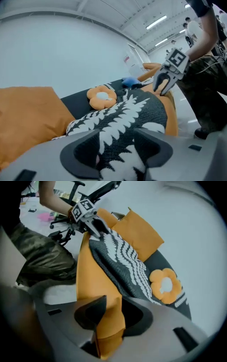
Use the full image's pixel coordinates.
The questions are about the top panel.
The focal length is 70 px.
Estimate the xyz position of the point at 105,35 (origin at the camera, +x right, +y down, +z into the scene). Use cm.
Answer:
(-23.3, -150.8, 158.6)

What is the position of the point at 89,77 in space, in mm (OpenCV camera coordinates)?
(-304, -169, 811)

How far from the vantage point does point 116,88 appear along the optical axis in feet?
2.97

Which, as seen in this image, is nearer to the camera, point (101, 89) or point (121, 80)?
point (101, 89)

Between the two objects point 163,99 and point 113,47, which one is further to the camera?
point 113,47

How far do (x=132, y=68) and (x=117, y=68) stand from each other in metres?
0.44

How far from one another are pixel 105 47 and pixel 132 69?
768 mm

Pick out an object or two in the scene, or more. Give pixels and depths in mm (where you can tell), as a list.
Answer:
- flower cushion [101, 97]: 616 mm
- orange back cushion [22, 113]

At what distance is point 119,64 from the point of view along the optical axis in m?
1.39

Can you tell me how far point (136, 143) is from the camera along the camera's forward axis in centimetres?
7.0

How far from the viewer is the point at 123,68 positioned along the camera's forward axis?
1445mm

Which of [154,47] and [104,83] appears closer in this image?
[104,83]

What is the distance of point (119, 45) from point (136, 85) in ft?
5.72

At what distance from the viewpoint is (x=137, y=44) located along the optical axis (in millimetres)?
3682

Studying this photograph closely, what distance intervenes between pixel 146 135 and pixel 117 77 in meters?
1.13

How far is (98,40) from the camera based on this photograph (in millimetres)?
1284

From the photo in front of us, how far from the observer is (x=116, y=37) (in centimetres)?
203.3

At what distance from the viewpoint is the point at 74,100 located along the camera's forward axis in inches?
21.35
